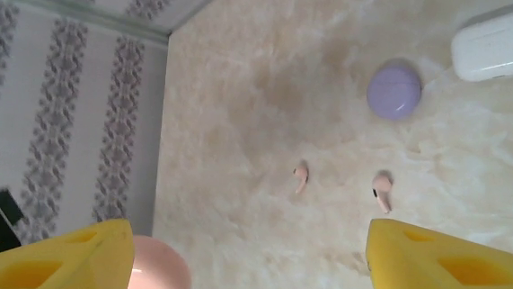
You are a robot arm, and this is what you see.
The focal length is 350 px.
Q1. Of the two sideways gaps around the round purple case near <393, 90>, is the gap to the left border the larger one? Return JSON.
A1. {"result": "yes"}

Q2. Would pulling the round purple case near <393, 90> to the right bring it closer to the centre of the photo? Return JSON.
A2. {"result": "no"}

